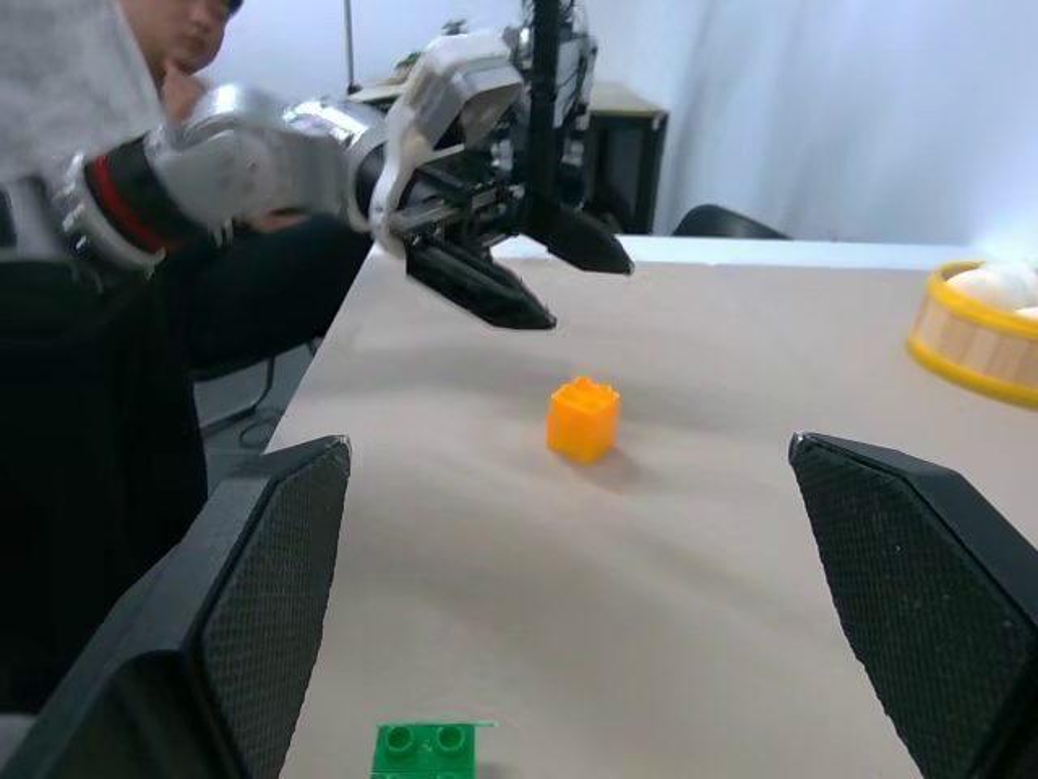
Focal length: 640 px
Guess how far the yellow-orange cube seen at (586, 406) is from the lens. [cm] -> Around 36.5cm
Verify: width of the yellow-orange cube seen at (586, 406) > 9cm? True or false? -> False
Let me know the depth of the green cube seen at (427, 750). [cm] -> Around 19.0cm
